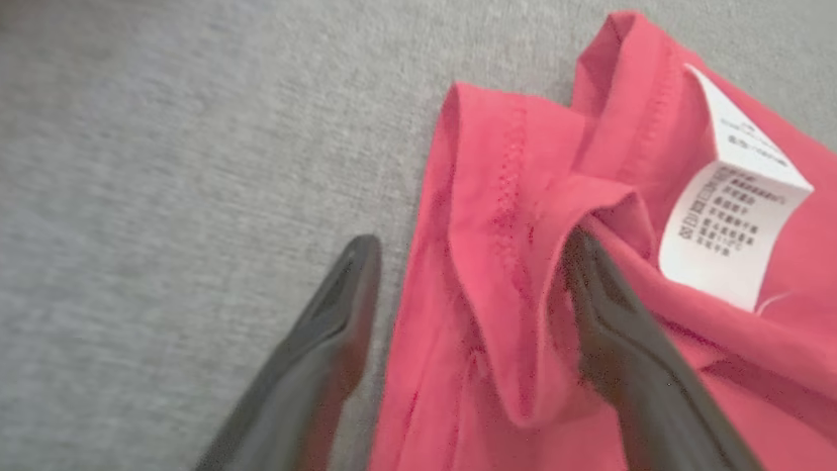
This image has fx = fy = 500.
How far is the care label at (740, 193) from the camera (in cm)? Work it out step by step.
Real span ≈ 2.7 cm
Endpoints: (687, 184), (801, 204)
Span in pixels = √((801 - 687)² + (204 - 184)²) = 116 px
Depth = focal length · real span / span in pixels = 500 · 2.7 / 116 = 11.6 cm
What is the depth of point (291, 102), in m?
0.111
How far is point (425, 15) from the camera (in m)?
0.138
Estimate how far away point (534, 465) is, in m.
0.097
